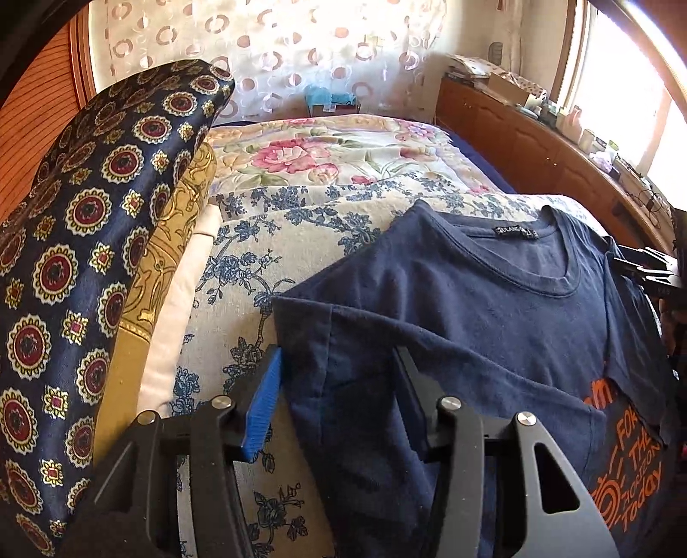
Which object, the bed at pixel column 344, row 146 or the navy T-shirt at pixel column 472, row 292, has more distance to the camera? bed
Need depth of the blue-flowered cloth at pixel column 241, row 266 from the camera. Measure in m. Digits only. 0.153
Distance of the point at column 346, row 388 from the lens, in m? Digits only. 0.108
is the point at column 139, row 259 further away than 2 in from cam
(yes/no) Yes
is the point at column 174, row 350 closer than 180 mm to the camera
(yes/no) Yes
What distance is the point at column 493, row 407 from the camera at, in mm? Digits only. 105
